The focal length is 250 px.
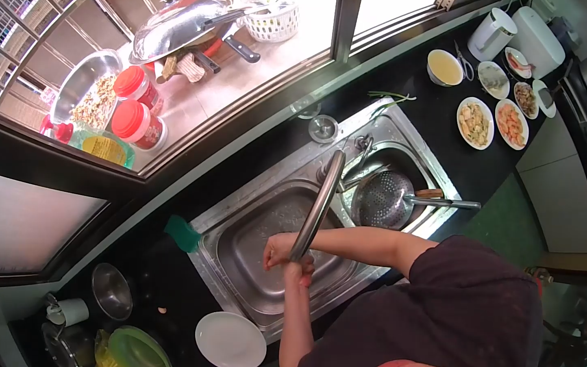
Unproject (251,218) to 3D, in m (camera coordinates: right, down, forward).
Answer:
(-0.152, 0.126, 0.895)

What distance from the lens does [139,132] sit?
1.552 feet

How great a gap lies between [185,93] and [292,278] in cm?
54.4

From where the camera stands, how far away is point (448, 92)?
0.733 metres

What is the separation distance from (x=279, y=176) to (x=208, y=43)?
426 millimetres

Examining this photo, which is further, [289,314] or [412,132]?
[412,132]

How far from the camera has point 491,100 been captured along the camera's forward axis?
2.336 ft

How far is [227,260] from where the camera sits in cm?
82.7

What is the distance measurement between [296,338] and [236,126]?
0.524m

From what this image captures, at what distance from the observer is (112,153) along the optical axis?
0.485 metres

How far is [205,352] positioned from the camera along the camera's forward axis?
0.610 metres

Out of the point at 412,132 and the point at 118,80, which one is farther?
the point at 412,132

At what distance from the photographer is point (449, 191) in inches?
27.32

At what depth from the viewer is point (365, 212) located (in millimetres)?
815

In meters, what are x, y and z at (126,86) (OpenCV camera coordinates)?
(-0.409, -0.227, 0.473)

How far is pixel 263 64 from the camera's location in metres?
0.583

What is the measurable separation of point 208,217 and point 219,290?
0.228m

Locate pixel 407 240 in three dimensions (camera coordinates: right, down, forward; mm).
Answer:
(203, 105, 407)

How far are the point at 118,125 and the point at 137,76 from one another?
0.132m

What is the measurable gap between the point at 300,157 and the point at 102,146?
1.784 feet
